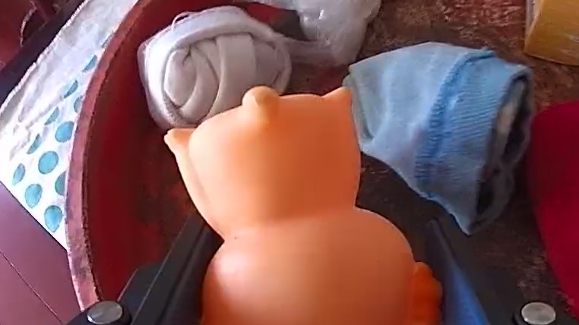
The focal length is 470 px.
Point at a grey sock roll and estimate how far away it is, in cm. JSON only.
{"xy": [211, 70], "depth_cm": 16.7}
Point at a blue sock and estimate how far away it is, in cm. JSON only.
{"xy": [443, 127], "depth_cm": 13.9}
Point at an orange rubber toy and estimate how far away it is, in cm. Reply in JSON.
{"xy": [298, 249], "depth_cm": 9.0}
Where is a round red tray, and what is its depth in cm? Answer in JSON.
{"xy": [86, 173], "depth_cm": 14.9}
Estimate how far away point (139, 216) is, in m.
0.17
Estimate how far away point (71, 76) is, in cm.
43.3
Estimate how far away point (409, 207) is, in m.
0.17
